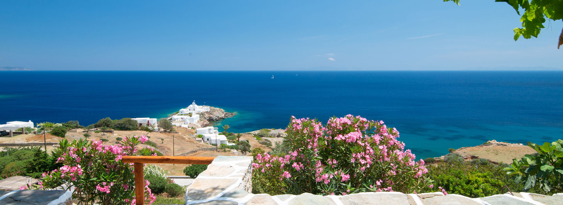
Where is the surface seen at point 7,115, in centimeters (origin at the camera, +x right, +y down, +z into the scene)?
(-5332, 254, 5575)

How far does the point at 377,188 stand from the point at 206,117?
54.5m

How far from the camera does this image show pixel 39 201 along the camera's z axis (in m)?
2.51

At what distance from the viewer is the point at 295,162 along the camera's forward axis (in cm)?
362

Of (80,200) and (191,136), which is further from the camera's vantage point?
(191,136)

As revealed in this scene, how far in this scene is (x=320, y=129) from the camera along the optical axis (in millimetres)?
3770

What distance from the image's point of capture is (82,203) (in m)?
3.30

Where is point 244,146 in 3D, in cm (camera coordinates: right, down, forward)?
(-399, 472, 3083)

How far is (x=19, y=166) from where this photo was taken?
471 inches

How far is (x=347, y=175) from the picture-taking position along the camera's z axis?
11.4 ft

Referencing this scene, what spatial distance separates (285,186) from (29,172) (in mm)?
12631

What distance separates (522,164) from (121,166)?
14.8 ft

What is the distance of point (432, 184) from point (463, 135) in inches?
1765

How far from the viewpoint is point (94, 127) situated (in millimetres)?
39500

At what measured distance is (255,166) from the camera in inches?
163

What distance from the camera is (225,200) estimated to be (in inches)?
101

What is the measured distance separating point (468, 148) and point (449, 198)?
33427 mm

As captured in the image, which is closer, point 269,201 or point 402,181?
point 269,201

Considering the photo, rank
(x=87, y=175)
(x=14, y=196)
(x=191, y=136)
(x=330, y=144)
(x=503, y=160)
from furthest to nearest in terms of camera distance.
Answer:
(x=191, y=136), (x=503, y=160), (x=330, y=144), (x=87, y=175), (x=14, y=196)

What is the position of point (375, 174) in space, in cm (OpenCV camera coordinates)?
(118, 91, 361)

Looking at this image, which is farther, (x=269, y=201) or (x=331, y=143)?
(x=331, y=143)

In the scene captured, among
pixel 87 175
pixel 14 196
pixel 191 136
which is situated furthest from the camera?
pixel 191 136

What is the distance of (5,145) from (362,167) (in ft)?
103
